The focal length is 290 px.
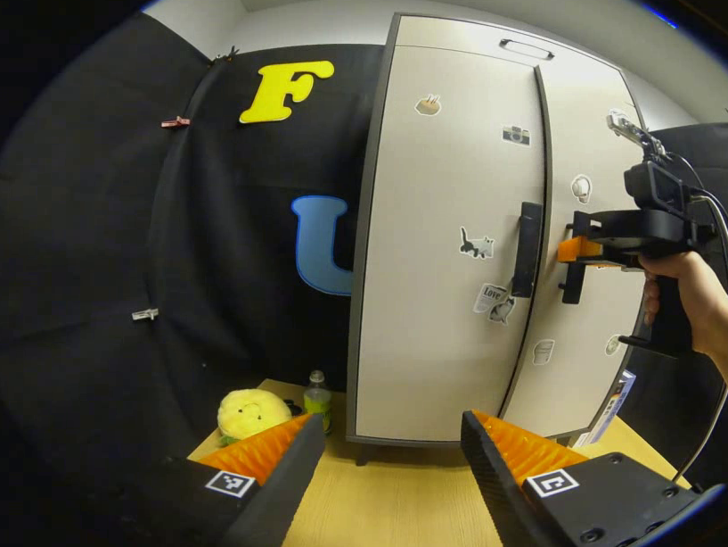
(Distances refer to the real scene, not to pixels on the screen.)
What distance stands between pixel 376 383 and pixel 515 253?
1.022 ft

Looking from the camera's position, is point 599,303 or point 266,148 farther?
point 266,148

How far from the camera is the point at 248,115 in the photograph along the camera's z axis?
73.0 cm

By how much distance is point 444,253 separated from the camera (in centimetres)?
38.2

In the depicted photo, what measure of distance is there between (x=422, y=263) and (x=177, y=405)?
1.037m

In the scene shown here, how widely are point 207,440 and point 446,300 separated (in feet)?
2.200

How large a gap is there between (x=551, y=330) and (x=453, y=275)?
19.4 cm

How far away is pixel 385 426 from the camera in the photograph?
0.437 metres

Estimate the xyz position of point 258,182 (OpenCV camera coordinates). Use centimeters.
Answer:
(-31.4, -30.3, 76.3)

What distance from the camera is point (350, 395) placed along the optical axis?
43.2 cm

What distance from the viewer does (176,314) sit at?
2.574 ft

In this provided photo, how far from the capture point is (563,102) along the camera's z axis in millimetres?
317

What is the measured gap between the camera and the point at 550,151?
1.106 ft

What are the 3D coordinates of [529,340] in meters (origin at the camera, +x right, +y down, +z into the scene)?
(0.255, 0.117, 0.377)

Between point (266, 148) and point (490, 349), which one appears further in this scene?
point (266, 148)

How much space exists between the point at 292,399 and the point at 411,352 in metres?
0.551

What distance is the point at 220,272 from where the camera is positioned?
804mm

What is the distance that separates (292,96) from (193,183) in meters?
0.432

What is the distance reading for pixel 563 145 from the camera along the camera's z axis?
0.331 metres

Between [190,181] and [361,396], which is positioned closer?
[361,396]

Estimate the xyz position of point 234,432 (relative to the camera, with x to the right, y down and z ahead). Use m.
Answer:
(-0.295, 0.387, 0.489)
